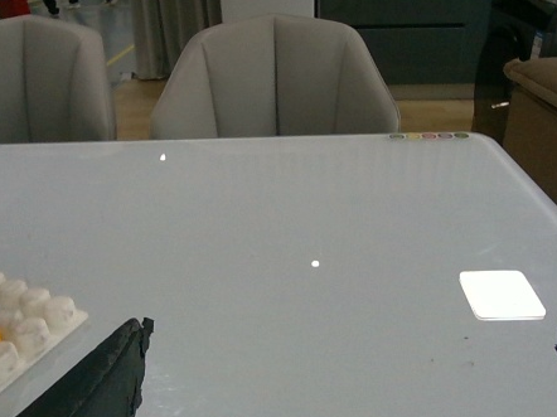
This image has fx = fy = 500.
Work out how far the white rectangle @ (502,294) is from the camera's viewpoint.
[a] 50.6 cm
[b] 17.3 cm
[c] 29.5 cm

a

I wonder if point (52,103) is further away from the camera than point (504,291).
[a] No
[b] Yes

b

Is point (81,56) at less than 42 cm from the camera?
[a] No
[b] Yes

a

